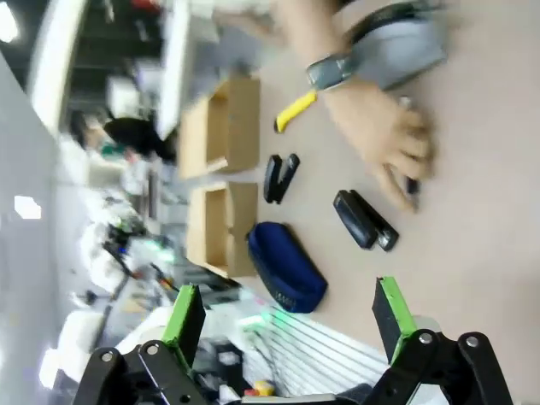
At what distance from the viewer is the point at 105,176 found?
5205 mm

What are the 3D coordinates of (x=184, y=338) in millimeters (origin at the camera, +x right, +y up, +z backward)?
(-35, -56, -117)

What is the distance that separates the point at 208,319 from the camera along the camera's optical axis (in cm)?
96.3

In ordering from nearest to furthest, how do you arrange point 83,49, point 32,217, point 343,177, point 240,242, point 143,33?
1. point 343,177
2. point 240,242
3. point 32,217
4. point 83,49
5. point 143,33

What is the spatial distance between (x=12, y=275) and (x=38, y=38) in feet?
14.64

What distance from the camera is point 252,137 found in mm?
792

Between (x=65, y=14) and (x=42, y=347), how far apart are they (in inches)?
227.46

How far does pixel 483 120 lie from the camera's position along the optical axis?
0.30m

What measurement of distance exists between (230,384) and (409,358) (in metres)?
2.39

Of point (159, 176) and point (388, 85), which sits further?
point (159, 176)

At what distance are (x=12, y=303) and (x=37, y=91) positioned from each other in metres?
3.91

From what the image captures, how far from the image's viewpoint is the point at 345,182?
514 mm

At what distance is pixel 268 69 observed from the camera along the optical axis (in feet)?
2.52

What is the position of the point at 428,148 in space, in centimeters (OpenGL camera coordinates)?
(19.0, 6.6, -33.8)

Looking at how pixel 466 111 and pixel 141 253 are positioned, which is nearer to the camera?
pixel 466 111

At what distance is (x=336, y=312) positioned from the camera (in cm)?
51.9

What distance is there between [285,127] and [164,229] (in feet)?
7.81

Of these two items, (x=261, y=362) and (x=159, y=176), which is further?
(x=159, y=176)

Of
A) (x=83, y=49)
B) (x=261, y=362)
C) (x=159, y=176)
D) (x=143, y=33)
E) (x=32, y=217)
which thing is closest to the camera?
(x=261, y=362)

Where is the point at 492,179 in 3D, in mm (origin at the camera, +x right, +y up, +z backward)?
(251, 28, -288)

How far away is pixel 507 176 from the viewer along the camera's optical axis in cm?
27.1

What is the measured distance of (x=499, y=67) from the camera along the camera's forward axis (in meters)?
0.27

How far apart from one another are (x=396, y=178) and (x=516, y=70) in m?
0.23
